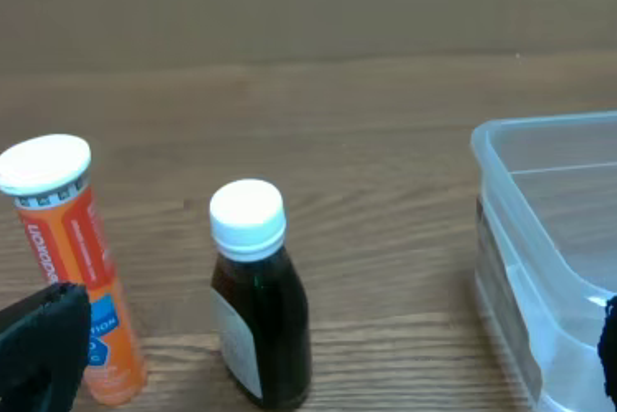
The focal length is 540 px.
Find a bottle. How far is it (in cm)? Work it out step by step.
Pixel: (260, 295)
Opposite edges: (216, 303), (303, 290)
Size in pixels = sqrt((303 - 216)^2 + (303 - 290)^2) = 88 px
Actual size: about 3.8 cm
Depth = focal length * actual size / size in pixels = 540 * 3.8 / 88 = 23.3 cm
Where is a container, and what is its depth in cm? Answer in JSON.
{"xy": [38, 172], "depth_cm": 19.5}
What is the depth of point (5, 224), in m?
0.37
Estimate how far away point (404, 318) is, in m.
0.30
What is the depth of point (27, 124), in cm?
49.5
